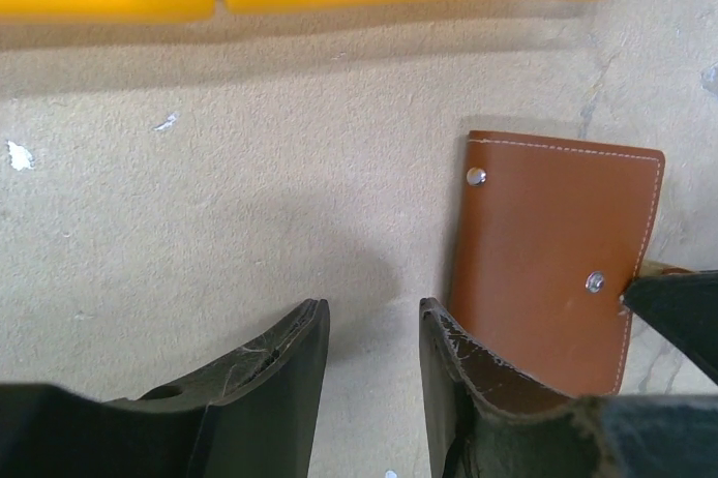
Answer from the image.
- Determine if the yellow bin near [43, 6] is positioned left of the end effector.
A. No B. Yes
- B.
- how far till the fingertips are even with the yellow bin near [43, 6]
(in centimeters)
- 1.0 centimeters
